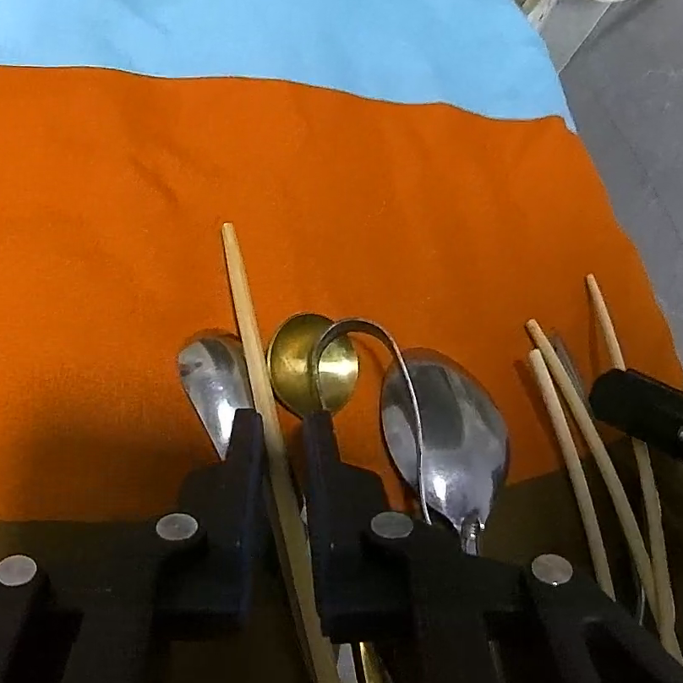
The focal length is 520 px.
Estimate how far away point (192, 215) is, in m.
0.15
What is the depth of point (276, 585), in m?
0.11
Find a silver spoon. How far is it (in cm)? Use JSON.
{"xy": [210, 363], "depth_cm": 13.3}
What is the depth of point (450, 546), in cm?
7.2
